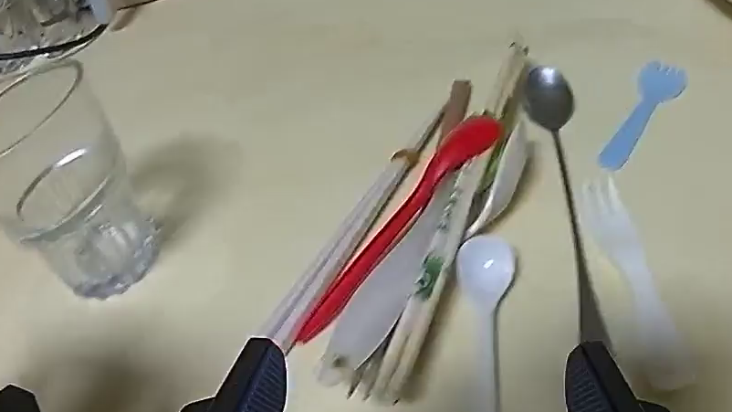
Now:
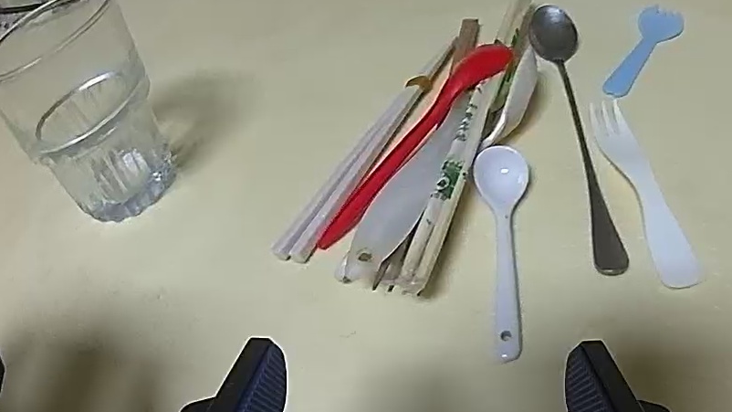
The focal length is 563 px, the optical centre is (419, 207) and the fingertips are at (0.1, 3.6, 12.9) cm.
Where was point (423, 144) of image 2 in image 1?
[406, 232]
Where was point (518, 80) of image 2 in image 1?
[508, 155]
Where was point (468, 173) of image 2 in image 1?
[450, 267]
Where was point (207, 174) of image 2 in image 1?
[191, 252]
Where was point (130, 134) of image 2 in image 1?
[110, 212]
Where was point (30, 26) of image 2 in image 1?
[5, 95]
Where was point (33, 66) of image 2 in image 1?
[5, 154]
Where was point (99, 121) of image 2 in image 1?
[77, 204]
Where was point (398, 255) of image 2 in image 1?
[376, 356]
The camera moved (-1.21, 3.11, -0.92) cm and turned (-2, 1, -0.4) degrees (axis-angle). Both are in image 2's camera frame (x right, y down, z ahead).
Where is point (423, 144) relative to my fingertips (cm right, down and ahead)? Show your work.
In image 1: (406, 232)
Lens distortion: small
With the camera's turn undone = (406, 232) rotated by (2, -1, 0.4) degrees = (396, 212)
Parallax in y = 212 − 144 = 68 px
Pixels from centre = 212 − 207 = 5 px
Depth = (focal length × move down − pixels from centre × move ahead) / parallax = (563 × 3.11 − 5 × (-0.92)) / 68 = (1750.93 − (-4.6)) / 68 = 1755.53 / 68 = 25.8 cm
Right of the camera = (x − centre x) × depth / focal length = (423 − 419) × 25.8 / 563 = 0.2 cm
Down from the camera = (y − centre y) × depth / focal length = (144 − 207) × 25.8 / 563 = -2.9 cm
Offset = (right, down, depth) − fingertips = (0.2, -2.9, 25.8) − (0.1, 3.6, 12.9) = (0.1, -6.5, 12.9) cm
If I closed now, would that point be between the fingertips? no
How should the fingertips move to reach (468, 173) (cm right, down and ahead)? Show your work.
In image 1: (450, 267)
Lens distortion: small
With the camera's turn undone = (450, 267) rotated by (2, -1, 0.4) degrees = (440, 247)
Parallax in y = 247 − 173 = 74 px
Pixels from centre = 247 − 207 = 40 px
Depth = (focal length × move down − pixels from centre × move ahead) / parallax = (563 × 3.11 − 40 × (-0.92)) / 74 = (1750.93 − (-36.8)) / 74 = 1787.73 / 74 = 24.2 cm
Right of the camera = (x − centre x) × depth / focal length = (468 − 419) × 24.2 / 563 = 2.1 cm
Down from the camera = (y − centre y) × depth / focal length = (173 − 207) × 24.2 / 563 = -1.5 cm
Offset = (right, down, depth) − fingertips = (2.1, -1.5, 24.2) − (0.1, 3.6, 12.9) = (2.0, -5.1, 11.3) cm
If I closed now, would that point be between the fingertips? no
